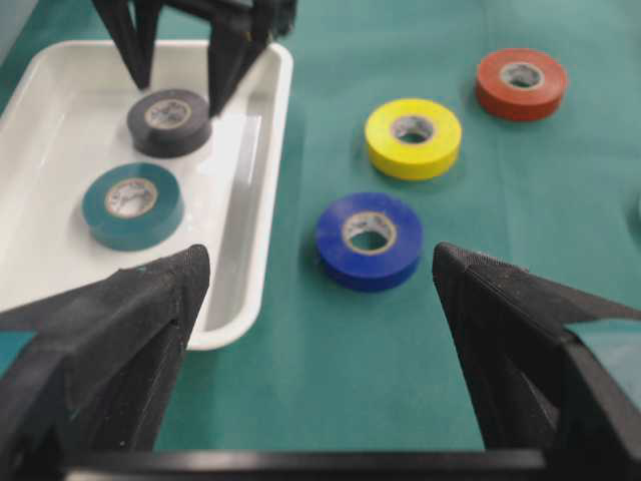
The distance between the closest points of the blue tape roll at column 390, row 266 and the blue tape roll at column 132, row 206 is 101mm.
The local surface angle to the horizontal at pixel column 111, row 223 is 6°.
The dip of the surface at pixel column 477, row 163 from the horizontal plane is 0°.
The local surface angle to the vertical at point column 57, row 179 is 89°.
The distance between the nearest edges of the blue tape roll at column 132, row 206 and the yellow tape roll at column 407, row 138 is 146mm.
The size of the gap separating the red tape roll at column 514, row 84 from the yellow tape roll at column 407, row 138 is 41mm.
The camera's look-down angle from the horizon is 53°.
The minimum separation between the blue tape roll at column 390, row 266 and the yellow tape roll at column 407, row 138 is 34mm.
